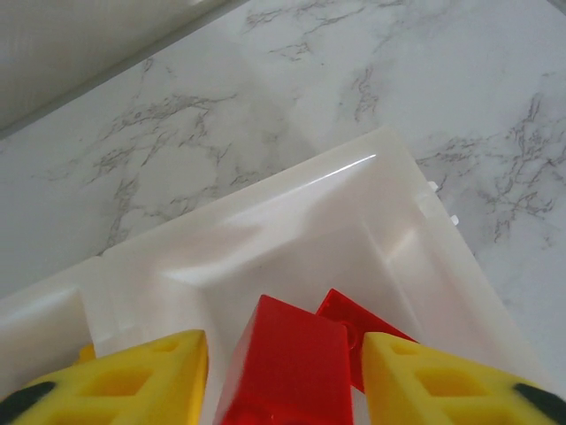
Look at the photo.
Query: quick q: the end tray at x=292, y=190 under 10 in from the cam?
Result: yes
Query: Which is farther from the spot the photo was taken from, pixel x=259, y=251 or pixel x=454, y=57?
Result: pixel x=454, y=57
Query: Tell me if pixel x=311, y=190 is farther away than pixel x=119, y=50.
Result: no
